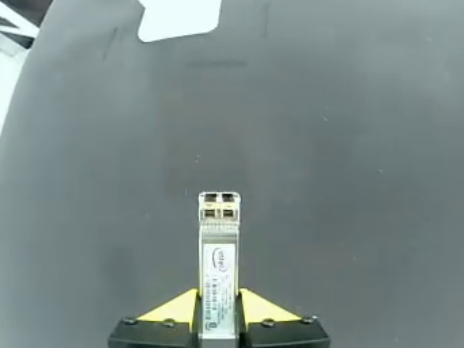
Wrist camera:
farther from camera: the white stand or the slim silver metal optical module? It's the white stand.
